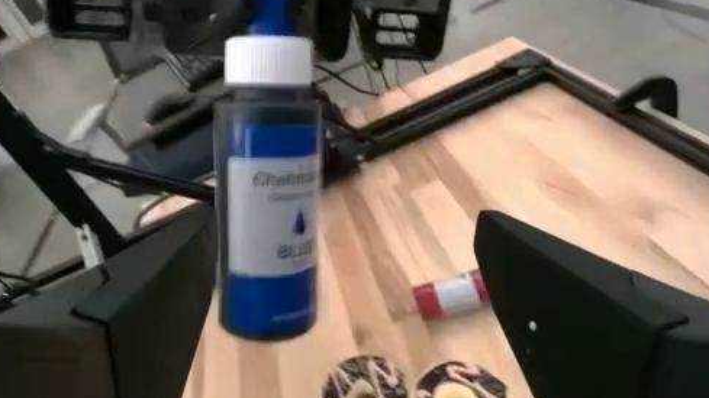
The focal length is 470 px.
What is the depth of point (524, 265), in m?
0.087
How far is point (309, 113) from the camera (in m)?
0.133
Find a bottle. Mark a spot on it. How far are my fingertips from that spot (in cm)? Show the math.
Where the fingertips would meet: pixel (351, 229), depth: about 10.9 cm
Bottle: pixel (267, 117), depth: about 12.7 cm
Ahead = object depth - fingertip depth = 12.7 - 10.9 = 1.8 cm
Right of the fingertips: about -2.1 cm
Down from the fingertips: about -2.7 cm
Total distance = sqrt(ahead^2 + right^2 + down^2) = sqrt(1.8^2 + (-2.1)^2 + (-2.7)^2) = 3.9 cm
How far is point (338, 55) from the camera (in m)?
0.210
